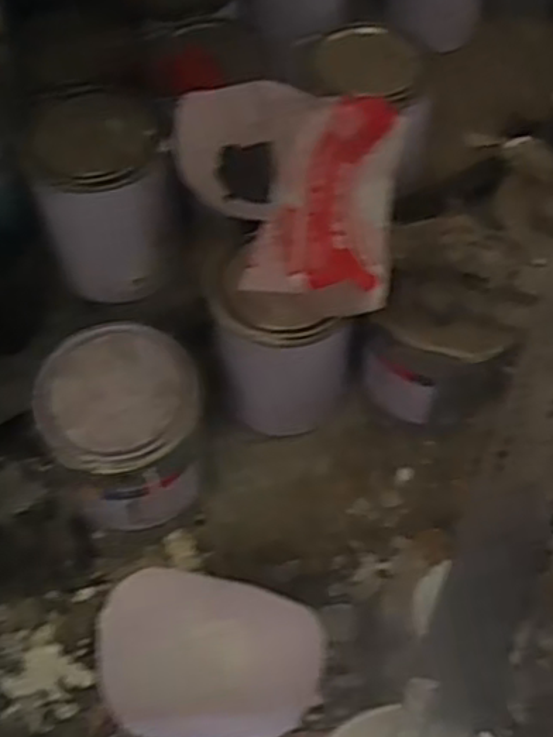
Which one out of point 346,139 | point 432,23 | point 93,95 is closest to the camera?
point 346,139

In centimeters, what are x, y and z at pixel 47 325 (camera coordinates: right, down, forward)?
(-17.9, -3.4, 64.8)

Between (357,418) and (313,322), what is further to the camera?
(357,418)

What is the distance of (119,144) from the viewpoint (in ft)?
1.895

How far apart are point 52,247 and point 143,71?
152mm

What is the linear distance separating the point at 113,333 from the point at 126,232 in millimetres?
104

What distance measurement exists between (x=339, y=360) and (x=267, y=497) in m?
0.119

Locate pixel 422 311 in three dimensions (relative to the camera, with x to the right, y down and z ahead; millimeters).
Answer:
(98, -38, 555)

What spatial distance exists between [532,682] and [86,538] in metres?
0.331

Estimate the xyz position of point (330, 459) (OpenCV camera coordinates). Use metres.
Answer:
(0.042, 0.070, 0.650)

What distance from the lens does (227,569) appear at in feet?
2.013

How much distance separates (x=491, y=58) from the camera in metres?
0.795

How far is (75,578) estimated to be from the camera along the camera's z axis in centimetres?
61.0

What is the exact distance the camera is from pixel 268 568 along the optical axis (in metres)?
0.617

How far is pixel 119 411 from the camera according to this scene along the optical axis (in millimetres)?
531

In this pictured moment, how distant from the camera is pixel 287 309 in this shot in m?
0.556

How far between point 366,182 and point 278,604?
273 millimetres

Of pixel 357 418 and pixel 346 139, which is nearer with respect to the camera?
pixel 346 139

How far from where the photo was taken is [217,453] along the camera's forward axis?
2.139 feet

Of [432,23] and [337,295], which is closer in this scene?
[337,295]

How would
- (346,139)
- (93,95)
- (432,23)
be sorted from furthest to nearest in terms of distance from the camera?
(432,23), (93,95), (346,139)

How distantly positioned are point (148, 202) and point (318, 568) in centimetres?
29.8

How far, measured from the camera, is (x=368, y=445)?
2.125 ft
